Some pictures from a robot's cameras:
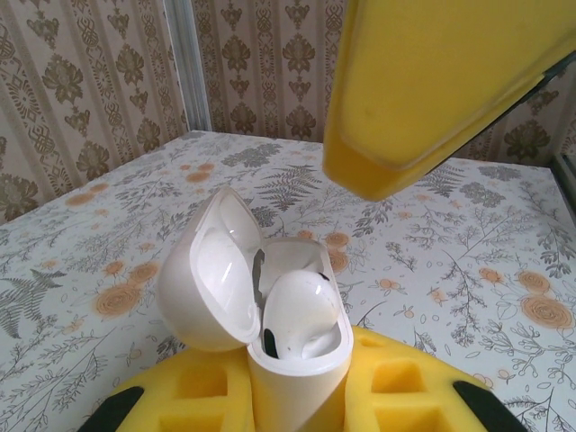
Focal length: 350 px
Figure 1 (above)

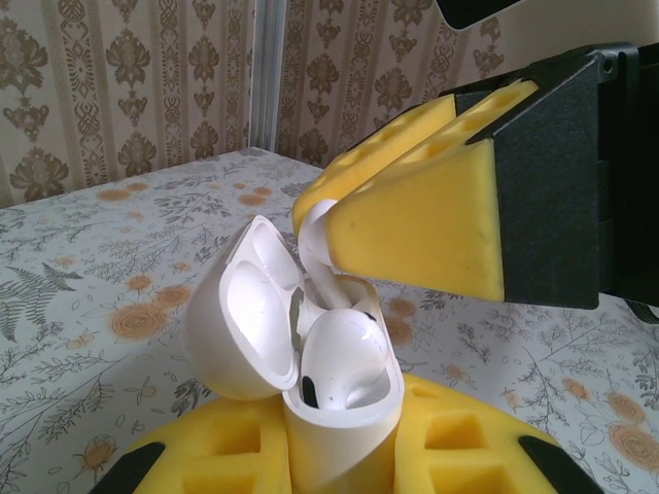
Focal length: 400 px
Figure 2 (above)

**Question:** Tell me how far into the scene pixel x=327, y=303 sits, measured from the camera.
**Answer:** about 98 mm

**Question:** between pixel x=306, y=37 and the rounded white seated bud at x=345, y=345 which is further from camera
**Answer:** pixel x=306, y=37

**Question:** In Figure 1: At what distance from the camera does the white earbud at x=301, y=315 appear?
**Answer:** about 65 mm

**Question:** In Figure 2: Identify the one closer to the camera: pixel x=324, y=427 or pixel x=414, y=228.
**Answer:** pixel x=324, y=427

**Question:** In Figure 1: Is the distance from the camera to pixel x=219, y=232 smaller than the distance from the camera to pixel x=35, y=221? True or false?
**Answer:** true

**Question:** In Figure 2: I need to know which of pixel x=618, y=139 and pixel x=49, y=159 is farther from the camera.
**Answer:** pixel x=49, y=159

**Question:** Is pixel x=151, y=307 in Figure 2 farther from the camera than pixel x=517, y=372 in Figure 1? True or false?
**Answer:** true

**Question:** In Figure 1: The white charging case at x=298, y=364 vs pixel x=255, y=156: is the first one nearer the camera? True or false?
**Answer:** true

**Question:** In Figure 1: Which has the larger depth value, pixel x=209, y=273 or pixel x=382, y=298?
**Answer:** pixel x=382, y=298

